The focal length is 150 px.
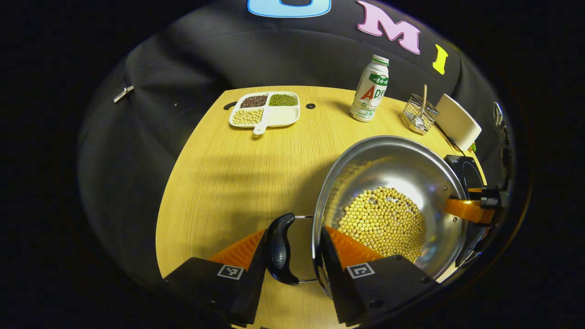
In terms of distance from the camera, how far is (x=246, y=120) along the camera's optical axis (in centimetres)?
30.1

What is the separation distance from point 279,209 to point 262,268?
12.4 centimetres

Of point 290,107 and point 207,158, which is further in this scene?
point 290,107

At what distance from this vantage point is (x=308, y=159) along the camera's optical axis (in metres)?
0.256

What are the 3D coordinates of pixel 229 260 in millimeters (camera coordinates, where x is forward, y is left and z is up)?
(75, 43, -72)

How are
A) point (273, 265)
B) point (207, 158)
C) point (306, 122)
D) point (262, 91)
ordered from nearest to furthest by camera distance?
point (273, 265) → point (207, 158) → point (306, 122) → point (262, 91)

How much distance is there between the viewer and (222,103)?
382 millimetres

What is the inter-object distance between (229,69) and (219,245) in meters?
0.581

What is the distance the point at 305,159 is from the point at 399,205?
0.194 meters

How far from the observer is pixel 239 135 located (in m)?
0.292

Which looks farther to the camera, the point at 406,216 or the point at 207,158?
the point at 207,158

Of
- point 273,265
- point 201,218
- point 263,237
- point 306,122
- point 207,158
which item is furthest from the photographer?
point 306,122

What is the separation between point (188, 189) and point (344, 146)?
311mm

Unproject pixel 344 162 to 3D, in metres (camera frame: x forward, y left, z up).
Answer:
(0.160, -0.060, 0.007)

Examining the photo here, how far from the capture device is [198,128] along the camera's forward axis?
0.315m

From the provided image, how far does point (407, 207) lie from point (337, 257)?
20.3 cm

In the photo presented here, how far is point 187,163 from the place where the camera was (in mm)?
248

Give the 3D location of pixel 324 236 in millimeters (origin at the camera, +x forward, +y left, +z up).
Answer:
(116, -29, -69)

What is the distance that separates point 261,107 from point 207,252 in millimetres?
351

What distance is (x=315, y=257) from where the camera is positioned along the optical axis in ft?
0.322

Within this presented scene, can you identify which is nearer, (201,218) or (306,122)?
(201,218)

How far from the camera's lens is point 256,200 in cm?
21.1

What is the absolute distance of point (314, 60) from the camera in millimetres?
387
